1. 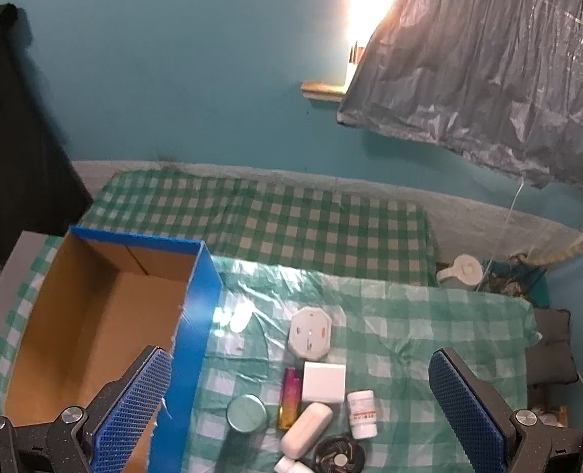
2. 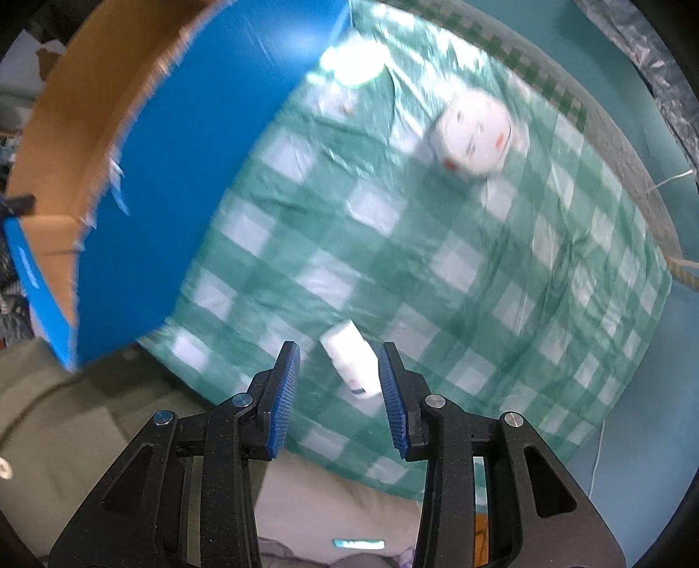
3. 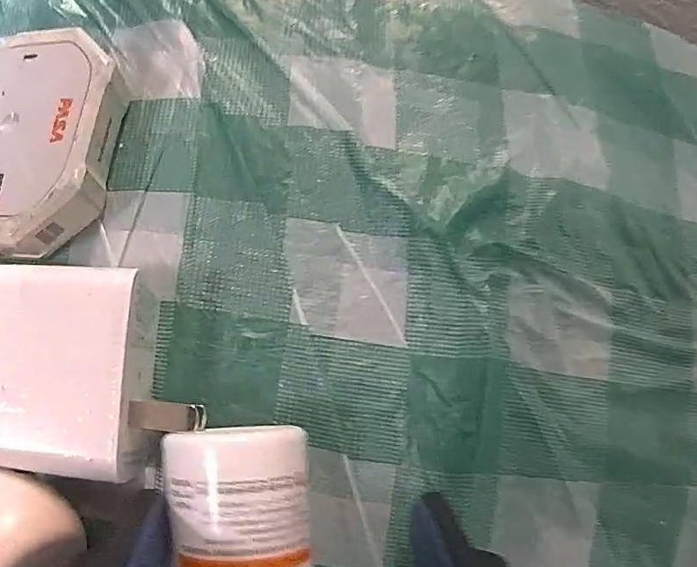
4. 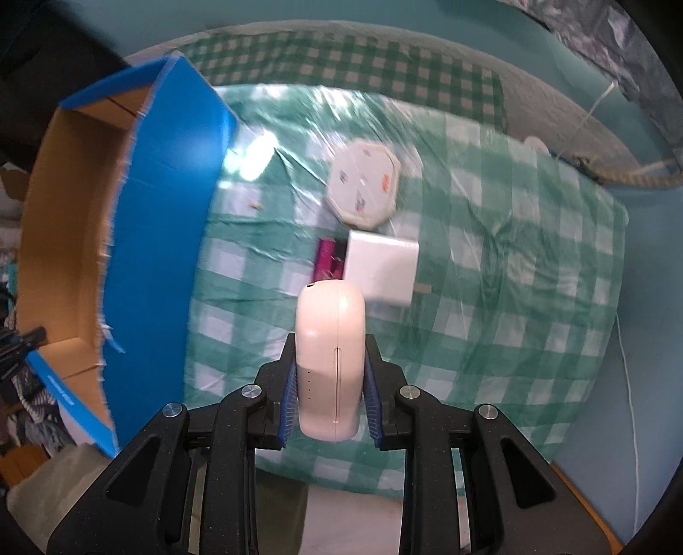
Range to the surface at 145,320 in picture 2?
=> 15.9 centimetres
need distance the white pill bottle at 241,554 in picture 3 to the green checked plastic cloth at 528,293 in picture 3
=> 10.0 centimetres
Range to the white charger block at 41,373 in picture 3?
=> 10.2 centimetres
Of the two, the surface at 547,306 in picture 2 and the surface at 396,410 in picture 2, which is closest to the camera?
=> the surface at 396,410 in picture 2
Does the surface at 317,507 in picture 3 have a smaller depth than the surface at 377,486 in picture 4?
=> yes
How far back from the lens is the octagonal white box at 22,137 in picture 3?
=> 11.9 centimetres
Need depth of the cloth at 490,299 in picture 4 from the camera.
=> 19.7 centimetres
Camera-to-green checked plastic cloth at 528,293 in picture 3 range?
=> 14.4 centimetres
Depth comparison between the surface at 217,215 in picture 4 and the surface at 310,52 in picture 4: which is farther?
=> the surface at 310,52 in picture 4
